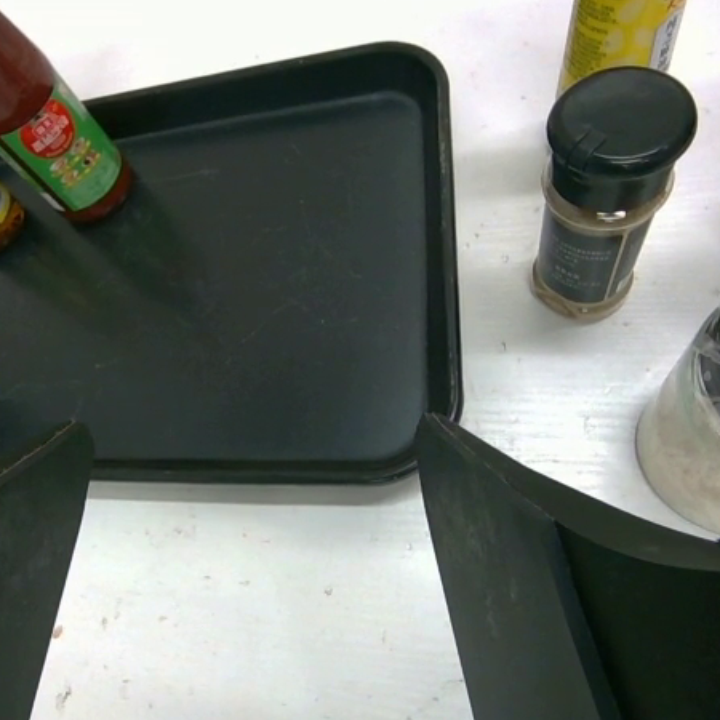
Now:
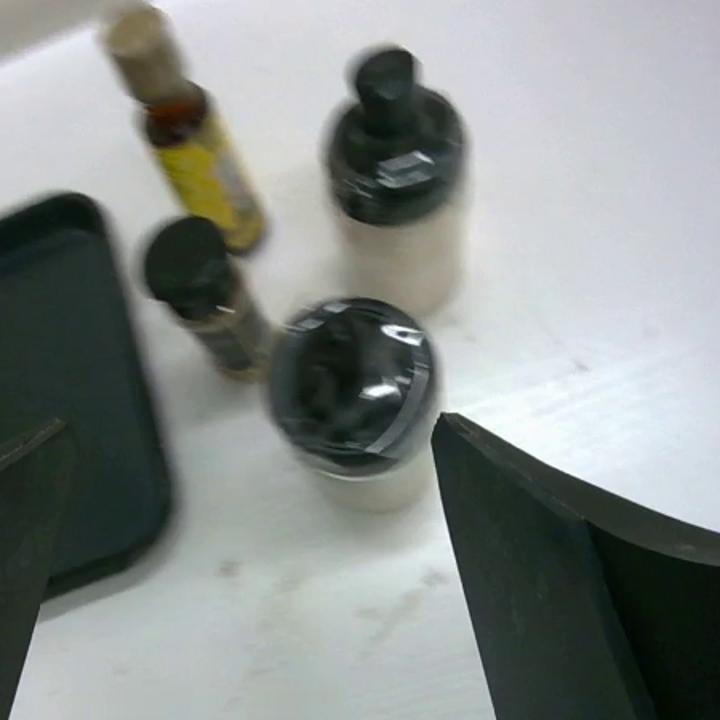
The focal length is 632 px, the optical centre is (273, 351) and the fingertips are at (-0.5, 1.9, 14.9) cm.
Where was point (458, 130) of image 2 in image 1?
out of view
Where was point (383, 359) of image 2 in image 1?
out of view
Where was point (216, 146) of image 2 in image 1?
[679, 1]
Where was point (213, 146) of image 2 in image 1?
out of view
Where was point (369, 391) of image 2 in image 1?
out of view
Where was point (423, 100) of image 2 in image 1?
out of view
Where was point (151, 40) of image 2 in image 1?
out of view
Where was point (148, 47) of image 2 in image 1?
out of view
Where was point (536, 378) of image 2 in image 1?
out of view
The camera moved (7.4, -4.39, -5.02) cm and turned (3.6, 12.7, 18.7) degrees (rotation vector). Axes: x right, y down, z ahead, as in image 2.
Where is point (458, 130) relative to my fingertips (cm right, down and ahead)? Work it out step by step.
Match in image 1: out of view, so can't triangulate
Estimated depth ~ 24.6 cm
Right of the camera = (x - centre x) * depth / focal length = (458 - 273) * 24.6 / 632 = 7.2 cm
Down from the camera = (y - centre y) * depth / focal length = (130 - 351) * 24.6 / 632 = -8.6 cm
Offset = (right, down, depth) - fingertips = (7.2, -8.6, 24.6) - (-0.5, 1.9, 14.9) = (7.7, -10.5, 9.7) cm
Between the fingers? no
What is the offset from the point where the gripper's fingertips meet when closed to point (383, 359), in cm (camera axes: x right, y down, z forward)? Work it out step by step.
Match in image 1: out of view, so can't triangulate
Estimated depth ~ 21.0 cm
Right of the camera = (x - centre x) * depth / focal length = (383 - 273) * 21.0 / 632 = 3.7 cm
Down from the camera = (y - centre y) * depth / focal length = (359 - 351) * 21.0 / 632 = 0.3 cm
Offset = (right, down, depth) - fingertips = (3.7, 0.3, 21.0) - (-0.5, 1.9, 14.9) = (4.2, -1.6, 6.1) cm
Between the fingers? no
